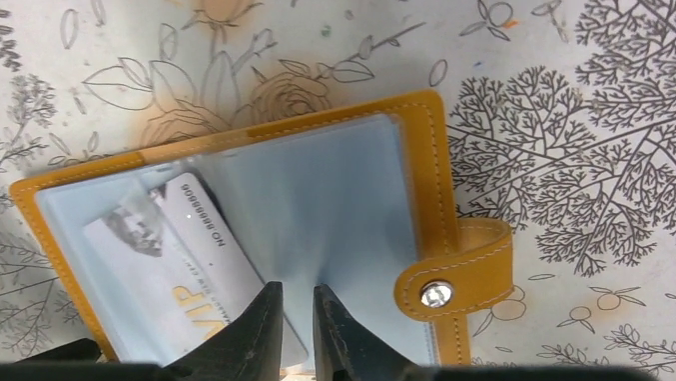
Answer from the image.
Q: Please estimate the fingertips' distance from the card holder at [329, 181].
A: Around 4.1 centimetres to the card holder at [329, 181].
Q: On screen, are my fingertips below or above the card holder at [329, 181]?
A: In the camera image, the fingertips are below the card holder at [329, 181].
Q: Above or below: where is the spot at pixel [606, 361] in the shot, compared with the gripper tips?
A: In the shot, the spot at pixel [606, 361] is below the gripper tips.
